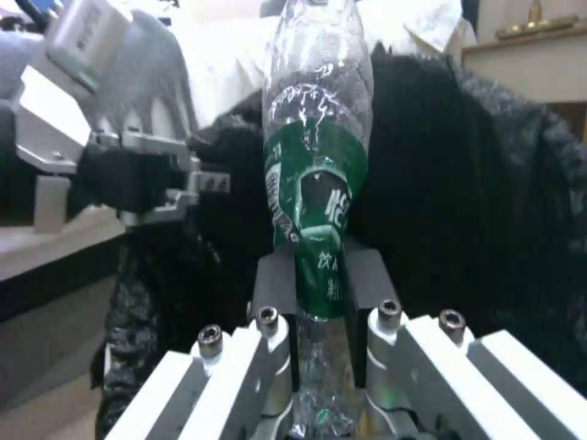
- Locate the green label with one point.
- (315, 201)
